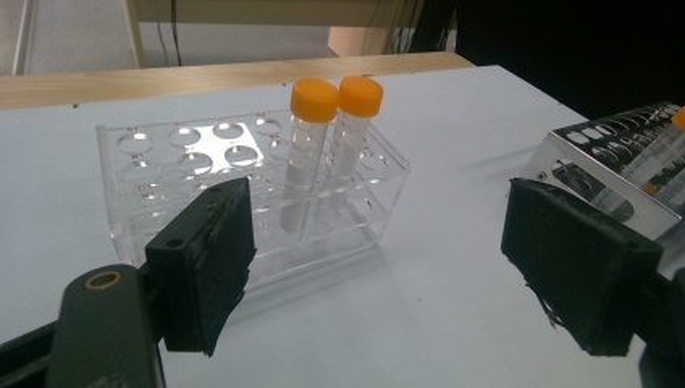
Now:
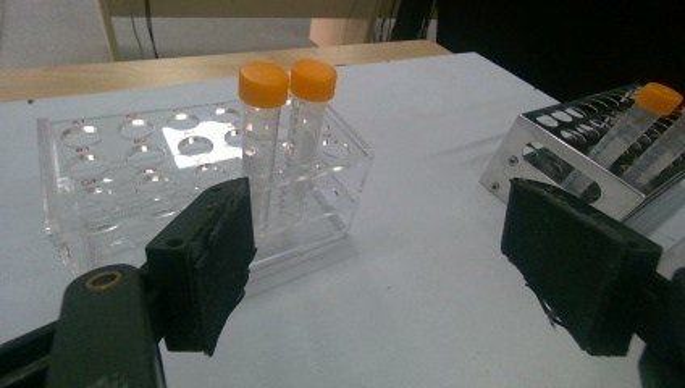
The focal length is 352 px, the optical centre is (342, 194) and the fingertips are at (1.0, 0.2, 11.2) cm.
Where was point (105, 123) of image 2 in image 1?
[156, 131]
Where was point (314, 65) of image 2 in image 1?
[361, 82]
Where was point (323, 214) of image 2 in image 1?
[356, 224]
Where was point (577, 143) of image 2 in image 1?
[607, 160]
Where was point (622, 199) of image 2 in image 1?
[656, 219]
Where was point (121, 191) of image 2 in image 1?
[173, 197]
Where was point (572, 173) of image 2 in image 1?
[603, 191]
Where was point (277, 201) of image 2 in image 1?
[314, 211]
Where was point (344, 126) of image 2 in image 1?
[381, 139]
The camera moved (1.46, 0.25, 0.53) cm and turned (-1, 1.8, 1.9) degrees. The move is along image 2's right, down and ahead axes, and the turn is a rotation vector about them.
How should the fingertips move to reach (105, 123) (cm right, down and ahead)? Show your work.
Match in image 1: (156, 131)
Lens distortion: small
Without the rotation = (156, 131) rotated by (1, -1.8, -1.9) degrees = (139, 130)
Shift in x = 139 - 105 = 34 px
Pixels from centre = 139 - 342 = -203 px
Depth = (focal length * move right - pixels from centre * move ahead) / shift = (352 * 1.46 - (-203) * 0.53) / 34 = (513.92 - (-107.59)) / 34 = 621.51 / 34 = 18.3 cm
Right of the camera = (x - centre x) * depth / focal length = (105 - 342) * 18.3 / 352 = -12.3 cm
Down from the camera = (y - centre y) * depth / focal length = (123 - 194) * 18.3 / 352 = -3.7 cm
Offset = (right, down, depth) - fingertips = (-12.3, -3.7, 18.3) - (1.0, 0.2, 11.2) = (-13.3, -3.9, 7.1) cm
Between the fingers? no
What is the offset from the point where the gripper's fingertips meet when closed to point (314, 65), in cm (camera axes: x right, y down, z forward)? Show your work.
Match in image 1: (361, 82)
Lens distortion: small
Without the rotation = (361, 82) rotated by (1, -1.8, -1.9) degrees = (346, 75)
Shift in x = 346 - 314 = 32 px
Pixels from centre = 346 - 342 = 4 px
Depth = (focal length * move right - pixels from centre * move ahead) / shift = (352 * 1.46 - 4 * 0.53) / 32 = (513.92 - 2.12) / 32 = 511.8 / 32 = 16.0 cm
Right of the camera = (x - centre x) * depth / focal length = (314 - 342) * 16.0 / 352 = -1.3 cm
Down from the camera = (y - centre y) * depth / focal length = (65 - 194) * 16.0 / 352 = -5.9 cm
Offset = (right, down, depth) - fingertips = (-1.3, -5.9, 16.0) - (1.0, 0.2, 11.2) = (-2.3, -6.1, 4.8) cm
Between the fingers? no
